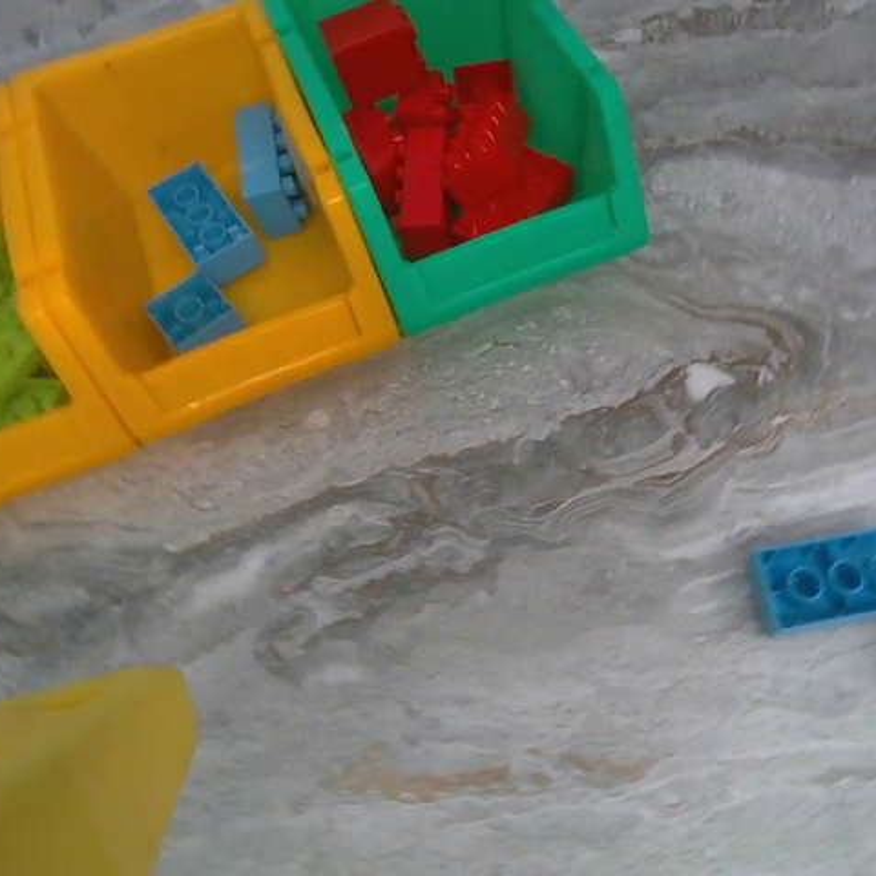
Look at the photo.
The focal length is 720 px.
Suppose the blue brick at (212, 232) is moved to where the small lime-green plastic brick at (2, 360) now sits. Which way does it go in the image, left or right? left
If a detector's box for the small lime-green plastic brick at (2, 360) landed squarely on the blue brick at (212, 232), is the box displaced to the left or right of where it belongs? right
